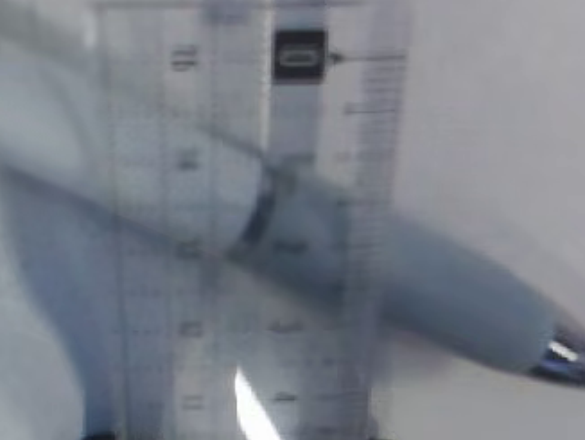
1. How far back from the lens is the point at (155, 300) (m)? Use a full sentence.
The point at (155, 300) appears at a camera distance of 0.093 meters.
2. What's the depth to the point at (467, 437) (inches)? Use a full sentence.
Seen from the camera, the point at (467, 437) lies at a depth of 4.6 inches.
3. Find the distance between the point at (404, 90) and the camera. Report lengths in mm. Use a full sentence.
The camera sees the point at (404, 90) at a depth of 93 millimeters.
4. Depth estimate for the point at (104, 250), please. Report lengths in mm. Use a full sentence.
The point at (104, 250) appears at a camera distance of 92 millimeters.
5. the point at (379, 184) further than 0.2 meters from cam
Nope
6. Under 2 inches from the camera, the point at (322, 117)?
Nope
